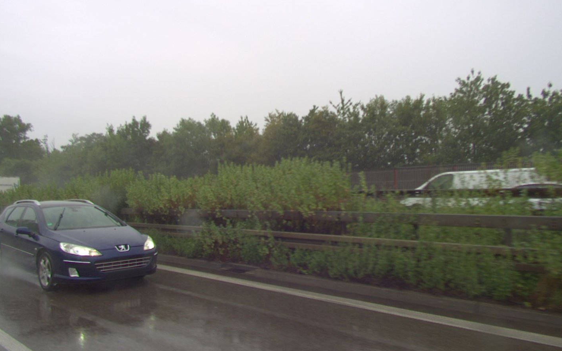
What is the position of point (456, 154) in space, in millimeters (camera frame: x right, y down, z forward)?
(12170, -1401, 28118)

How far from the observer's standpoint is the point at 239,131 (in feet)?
148

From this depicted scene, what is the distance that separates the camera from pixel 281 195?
8.67 metres

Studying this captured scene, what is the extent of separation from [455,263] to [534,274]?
953mm

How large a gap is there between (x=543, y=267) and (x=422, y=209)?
2.58m

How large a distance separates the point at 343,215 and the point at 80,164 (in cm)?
6595

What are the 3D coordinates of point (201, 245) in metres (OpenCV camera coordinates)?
(-1.90, 1.63, 9.30)

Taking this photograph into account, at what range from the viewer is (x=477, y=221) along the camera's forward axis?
591 centimetres

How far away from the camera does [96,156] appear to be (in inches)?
2324

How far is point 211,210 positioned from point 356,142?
903 inches

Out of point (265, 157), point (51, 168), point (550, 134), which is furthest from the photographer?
point (51, 168)

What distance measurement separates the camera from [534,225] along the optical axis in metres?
5.42

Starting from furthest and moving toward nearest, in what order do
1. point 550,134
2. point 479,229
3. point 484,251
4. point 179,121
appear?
1. point 179,121
2. point 550,134
3. point 479,229
4. point 484,251

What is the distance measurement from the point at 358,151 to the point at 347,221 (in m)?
23.3

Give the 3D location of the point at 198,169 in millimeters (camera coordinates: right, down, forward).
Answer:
(-9678, -677, 45636)

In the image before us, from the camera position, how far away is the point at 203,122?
50.0m

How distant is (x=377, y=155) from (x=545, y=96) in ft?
37.1

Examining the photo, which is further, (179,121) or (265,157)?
(179,121)

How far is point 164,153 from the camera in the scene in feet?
173

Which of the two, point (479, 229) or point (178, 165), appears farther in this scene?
point (178, 165)

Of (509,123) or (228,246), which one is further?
(509,123)

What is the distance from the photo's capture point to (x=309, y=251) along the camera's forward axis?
7.48m

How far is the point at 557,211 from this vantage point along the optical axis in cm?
628
